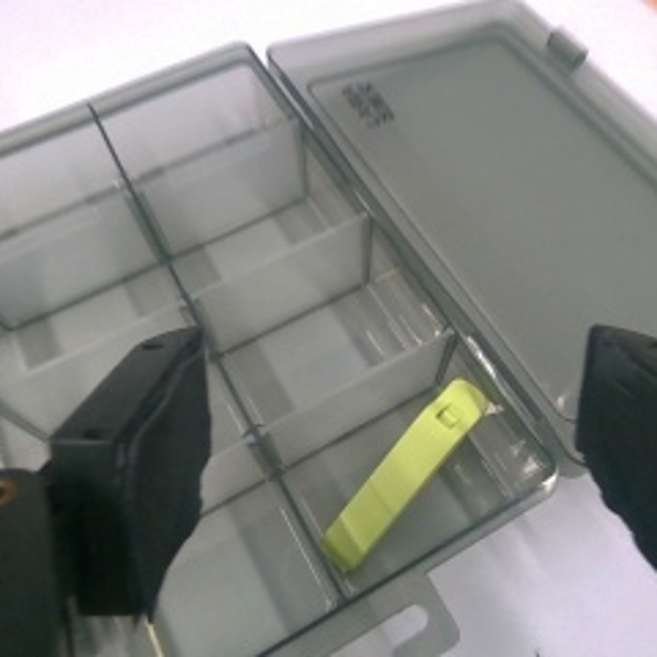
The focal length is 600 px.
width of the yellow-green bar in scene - 13mm
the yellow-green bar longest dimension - 64mm
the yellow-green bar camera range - 171mm
